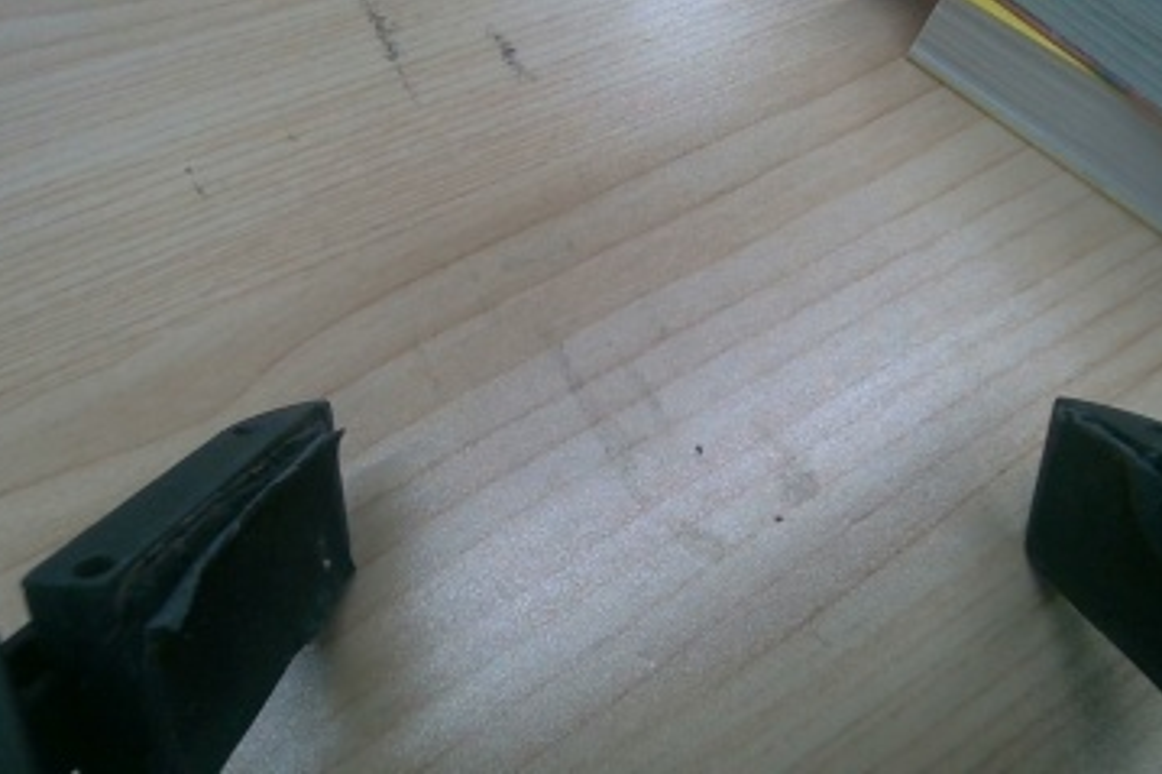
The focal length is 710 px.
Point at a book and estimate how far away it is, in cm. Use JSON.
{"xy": [1005, 63], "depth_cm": 12.4}
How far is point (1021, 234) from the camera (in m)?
0.120
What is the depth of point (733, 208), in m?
0.122
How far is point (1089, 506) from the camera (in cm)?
7.6
